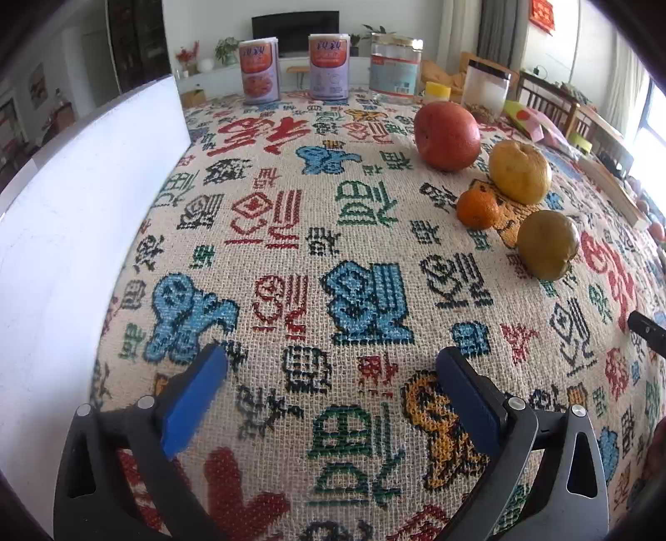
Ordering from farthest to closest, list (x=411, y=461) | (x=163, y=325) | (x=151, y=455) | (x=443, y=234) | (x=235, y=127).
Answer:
(x=235, y=127)
(x=443, y=234)
(x=163, y=325)
(x=411, y=461)
(x=151, y=455)

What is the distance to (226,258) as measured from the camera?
149mm

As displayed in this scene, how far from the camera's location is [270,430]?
9.3 centimetres

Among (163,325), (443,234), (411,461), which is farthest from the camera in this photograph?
(443,234)

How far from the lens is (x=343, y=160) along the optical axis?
21.7cm

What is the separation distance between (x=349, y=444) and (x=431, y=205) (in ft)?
0.55

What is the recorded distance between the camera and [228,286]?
5.38 inches

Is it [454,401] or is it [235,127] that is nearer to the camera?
[454,401]

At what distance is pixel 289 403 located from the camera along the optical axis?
0.332 ft

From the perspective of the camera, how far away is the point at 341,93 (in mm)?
340

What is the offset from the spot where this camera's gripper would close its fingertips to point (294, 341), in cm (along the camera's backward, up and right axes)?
(1.2, 0.3, -1.7)

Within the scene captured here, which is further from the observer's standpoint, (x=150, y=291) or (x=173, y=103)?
(x=173, y=103)

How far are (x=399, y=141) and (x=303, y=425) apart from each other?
0.897 feet

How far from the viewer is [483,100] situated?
32.7 centimetres

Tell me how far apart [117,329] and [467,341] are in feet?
0.67

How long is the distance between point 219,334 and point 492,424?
0.12 metres

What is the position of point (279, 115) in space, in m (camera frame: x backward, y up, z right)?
(-0.304, 0.223, -0.070)

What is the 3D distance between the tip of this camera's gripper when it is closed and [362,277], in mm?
40

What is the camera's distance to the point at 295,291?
13.6 centimetres

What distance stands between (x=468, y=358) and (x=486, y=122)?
0.46m

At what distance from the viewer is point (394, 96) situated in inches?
13.54

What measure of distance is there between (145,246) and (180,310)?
7.6cm

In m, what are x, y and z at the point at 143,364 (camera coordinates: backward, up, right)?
(-0.105, -0.048, -0.100)

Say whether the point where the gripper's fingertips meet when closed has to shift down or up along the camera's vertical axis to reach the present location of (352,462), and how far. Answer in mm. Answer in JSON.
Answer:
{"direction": "down", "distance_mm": 42}

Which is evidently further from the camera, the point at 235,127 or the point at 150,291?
the point at 235,127

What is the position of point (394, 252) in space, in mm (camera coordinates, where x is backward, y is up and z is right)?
(-152, 14, 39)

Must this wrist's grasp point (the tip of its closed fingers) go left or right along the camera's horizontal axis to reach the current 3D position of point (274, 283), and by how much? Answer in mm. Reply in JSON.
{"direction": "left", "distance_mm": 30}
